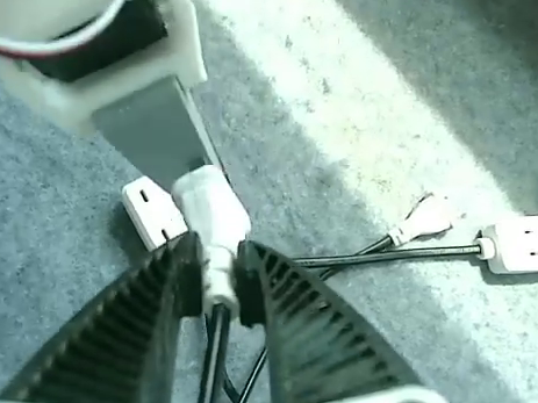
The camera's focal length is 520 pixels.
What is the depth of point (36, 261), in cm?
24.8
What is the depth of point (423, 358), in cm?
27.6
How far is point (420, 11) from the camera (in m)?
0.347
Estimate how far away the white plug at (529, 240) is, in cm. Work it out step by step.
True size: about 3.1 cm
Opposite edges: (527, 216), (532, 272)
Size in the image = sqrt((532 - 527)^2 + (272 - 216)^2) = 56 px
Distance = focal length * true size / size in the image = 520 * 3.1 / 56 = 28.8 cm
